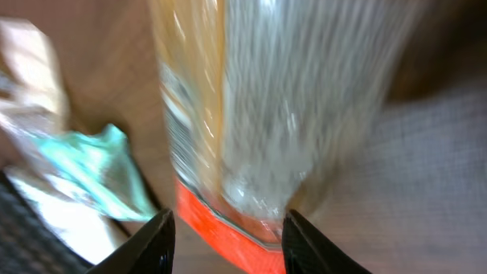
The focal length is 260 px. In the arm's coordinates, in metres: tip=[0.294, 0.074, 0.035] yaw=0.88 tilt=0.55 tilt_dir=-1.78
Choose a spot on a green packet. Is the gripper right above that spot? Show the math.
Green packet: at (91, 161)
Going straight down, the gripper lands at: (277, 141)
Offset right in the picture: about -0.129 m
Offset up in the picture: about -0.054 m
Picture right, in the arm's axes = (cos(yaw), sin(yaw)) = (cos(0.88), sin(0.88)) = (0.637, 0.771)
Picture up, in the arm's axes = (-sin(yaw), cos(yaw)) = (-0.771, 0.637)
Move = offset right * picture right + offset up * picture up = -0.129 * (0.637, 0.771) + (-0.054) * (-0.771, 0.637) = (-0.041, -0.134) m
New position = tip + move = (0.294, 0.074) + (-0.041, -0.134) = (0.253, -0.060) m
Length of the move = sqrt((-0.041)^2 + (-0.134)^2) = 0.140 m
Lined up (within 0.02 m)? 0.140 >= 0.02, so no
